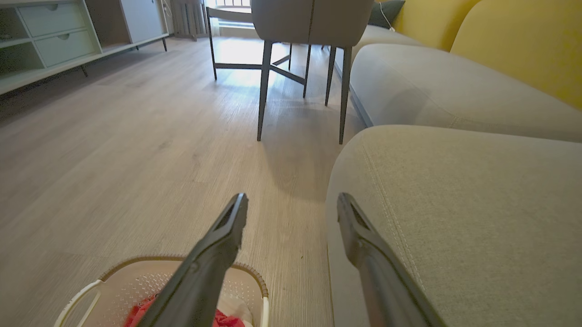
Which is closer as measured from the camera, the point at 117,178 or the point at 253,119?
the point at 117,178

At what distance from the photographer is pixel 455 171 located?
0.313 meters

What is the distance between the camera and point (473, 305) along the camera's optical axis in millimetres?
185

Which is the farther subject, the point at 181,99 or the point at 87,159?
the point at 181,99

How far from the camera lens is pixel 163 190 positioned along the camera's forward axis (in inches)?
30.17

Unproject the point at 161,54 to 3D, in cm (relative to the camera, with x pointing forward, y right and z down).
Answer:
(244.0, -141.4, -119.8)

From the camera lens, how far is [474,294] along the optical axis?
19.1cm

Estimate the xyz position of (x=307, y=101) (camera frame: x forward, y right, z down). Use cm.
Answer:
(148.1, 11.4, -40.8)

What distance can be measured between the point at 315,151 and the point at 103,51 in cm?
182.0

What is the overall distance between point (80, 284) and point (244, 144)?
0.701 m

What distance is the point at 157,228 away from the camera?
2.100 ft

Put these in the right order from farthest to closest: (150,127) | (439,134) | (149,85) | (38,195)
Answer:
(149,85) → (150,127) → (38,195) → (439,134)

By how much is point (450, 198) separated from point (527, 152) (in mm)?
216

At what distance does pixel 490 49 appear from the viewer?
3.896 ft

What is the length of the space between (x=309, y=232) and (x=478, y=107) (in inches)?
22.42

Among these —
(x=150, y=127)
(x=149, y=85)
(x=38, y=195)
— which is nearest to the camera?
(x=38, y=195)

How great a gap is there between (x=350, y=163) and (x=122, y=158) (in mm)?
930

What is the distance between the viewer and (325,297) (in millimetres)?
509

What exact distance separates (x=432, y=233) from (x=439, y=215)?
2.7cm

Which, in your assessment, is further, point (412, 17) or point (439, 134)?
point (412, 17)

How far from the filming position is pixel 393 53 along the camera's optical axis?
3.626 ft

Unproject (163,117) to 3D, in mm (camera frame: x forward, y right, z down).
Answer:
(1216, -687, -248)

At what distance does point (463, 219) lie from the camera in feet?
0.817
